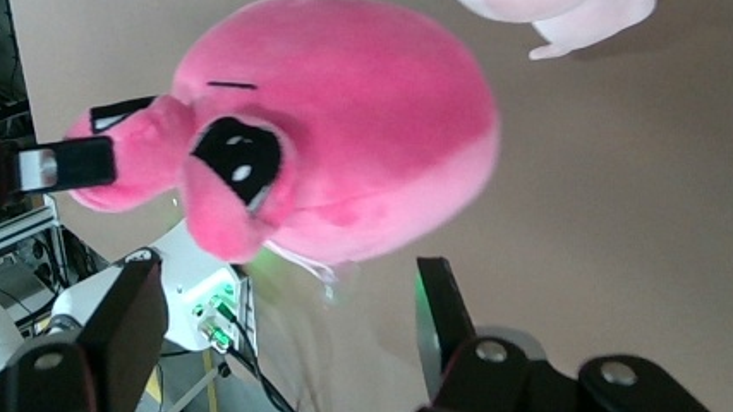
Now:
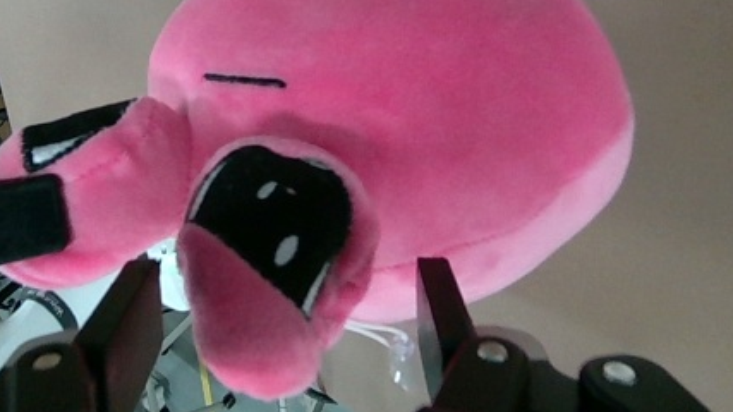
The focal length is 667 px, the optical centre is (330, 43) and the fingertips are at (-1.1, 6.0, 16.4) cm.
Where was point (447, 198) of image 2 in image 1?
[350, 163]
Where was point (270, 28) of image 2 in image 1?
[251, 54]
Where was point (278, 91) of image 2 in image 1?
[251, 92]
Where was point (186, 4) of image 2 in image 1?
[201, 40]
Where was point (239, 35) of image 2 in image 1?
[232, 58]
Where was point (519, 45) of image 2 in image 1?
[408, 72]
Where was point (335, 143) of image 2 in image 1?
[281, 121]
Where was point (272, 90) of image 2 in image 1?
[247, 91]
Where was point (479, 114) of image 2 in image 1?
[375, 112]
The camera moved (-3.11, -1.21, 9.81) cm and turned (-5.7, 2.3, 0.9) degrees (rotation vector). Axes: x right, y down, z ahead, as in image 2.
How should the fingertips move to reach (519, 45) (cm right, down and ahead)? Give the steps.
In image 1: (408, 72)
Lens distortion: small
With the camera's turn undone = (408, 72) rotated by (5.7, -2.3, -0.9) degrees = (381, 5)
Shift in x = 381 - 519 = -138 px
Pixels from centre = 381 - 330 = 51 px
Depth = (focal length · move right - pixels from centre · move ahead) / shift = (667 · (-3.11) - 51 · 9.81) / (-138) = (-2074.37 - 500.31) / (-138) = -2574.68 / (-138) = 18.7 cm
Right of the camera = (x - centre x) · depth / focal length = (519 - 330) · 18.7 / 667 = 5.3 cm
Down from the camera = (y - centre y) · depth / focal length = (45 - 43) · 18.7 / 667 = 0.1 cm
From the fingertips = (right, down, depth) - fingertips = (5.3, 0.1, 18.7) - (-1.1, 6.0, 16.4) = (6.4, -5.9, 2.3) cm
Would closing now pinch that exact spot? no
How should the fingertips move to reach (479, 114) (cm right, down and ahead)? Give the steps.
In image 1: (375, 112)
Lens distortion: small
With the camera's turn undone = (375, 112) rotated by (5.7, -2.3, -0.9) degrees = (349, 45)
Shift in x = 349 - 479 = -130 px
Pixels from centre = 349 - 330 = 19 px
Depth = (focal length · move right - pixels from centre · move ahead) / shift = (667 · (-3.11) - 19 · 9.81) / (-130) = (-2074.37 - 186.39) / (-130) = -2260.76 / (-130) = 17.4 cm
Right of the camera = (x - centre x) · depth / focal length = (479 - 330) · 17.4 / 667 = 3.9 cm
Down from the camera = (y - centre y) · depth / focal length = (114 - 43) · 17.4 / 667 = 1.9 cm
From the fingertips = (right, down, depth) - fingertips = (3.9, 1.9, 17.4) - (-1.1, 6.0, 16.4) = (5.0, -4.1, 1.0) cm
Would closing now pinch that exact spot? no
